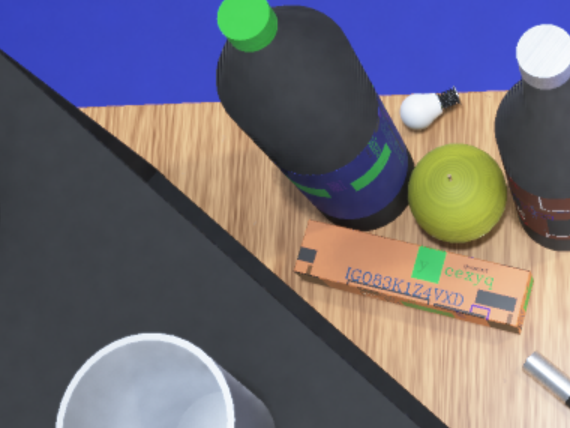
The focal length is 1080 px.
Is it the case that the bottle @ column 557, row 144 lies farther from the camera than the battery @ column 563, row 386?
A) Yes
B) No
=> B) No
Find the depth of the box @ column 414, row 275.
A) 160.5 cm
B) 81.6 cm
C) 315.7 cm
=> B) 81.6 cm
the bulb @ column 426, row 107 or the spot at pixel column 132, row 48 nearer to camera
A) the spot at pixel column 132, row 48
B) the bulb @ column 426, row 107
=> B) the bulb @ column 426, row 107
Say the depth of the spot at pixel column 86, row 419.
A) 109.6 cm
B) 50.3 cm
=> B) 50.3 cm
Estimate the camera's range to the spot at pixel column 513, row 286.
A) 136.8 cm
B) 45.9 cm
C) 79.2 cm
=> C) 79.2 cm
How far does the bulb @ column 426, row 107 sit from the battery @ column 563, row 386?
A) 14.1 cm
B) 24.5 cm
=> B) 24.5 cm
